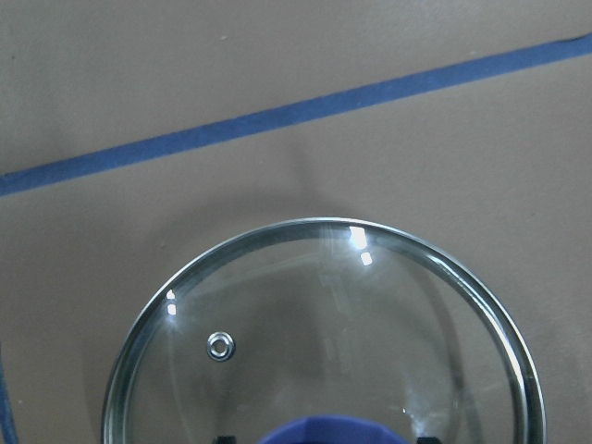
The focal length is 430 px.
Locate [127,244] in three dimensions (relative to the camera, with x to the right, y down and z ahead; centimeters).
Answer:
(-8.0, 1.0, 20.4)

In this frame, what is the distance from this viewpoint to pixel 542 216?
20.4cm

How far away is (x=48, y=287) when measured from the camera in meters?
0.204

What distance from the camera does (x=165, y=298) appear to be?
0.633ft

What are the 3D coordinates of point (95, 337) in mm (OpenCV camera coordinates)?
(-95, 53, 204)

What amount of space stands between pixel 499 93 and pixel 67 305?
0.229 m

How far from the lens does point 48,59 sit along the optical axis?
205 millimetres

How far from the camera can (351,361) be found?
0.199m

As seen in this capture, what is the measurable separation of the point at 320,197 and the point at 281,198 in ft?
0.060

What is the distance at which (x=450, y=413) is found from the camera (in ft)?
0.650

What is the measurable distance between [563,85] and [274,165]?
143mm

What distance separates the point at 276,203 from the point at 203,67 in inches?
2.91

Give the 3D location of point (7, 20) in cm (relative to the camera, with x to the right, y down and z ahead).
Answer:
(-13.9, -9.8, 20.5)

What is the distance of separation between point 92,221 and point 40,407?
0.301 feet

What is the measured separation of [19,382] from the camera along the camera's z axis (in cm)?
20.4

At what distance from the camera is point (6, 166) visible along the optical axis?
20.5 centimetres

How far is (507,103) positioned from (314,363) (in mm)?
153

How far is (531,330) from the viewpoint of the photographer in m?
0.203
